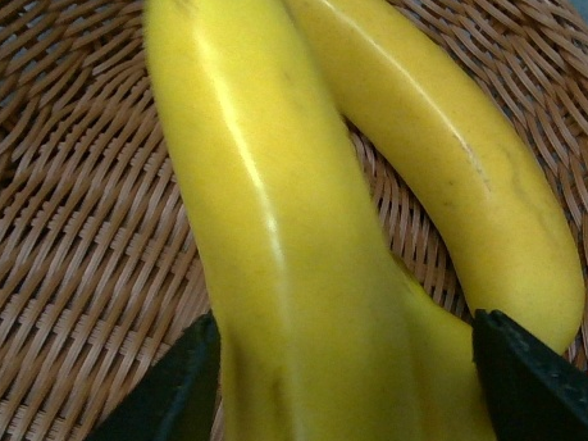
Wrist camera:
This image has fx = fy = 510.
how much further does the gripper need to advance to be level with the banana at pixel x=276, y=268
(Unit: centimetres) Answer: The banana at pixel x=276, y=268 is 0.6 centimetres ahead.
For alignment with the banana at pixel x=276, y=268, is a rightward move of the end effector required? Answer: no
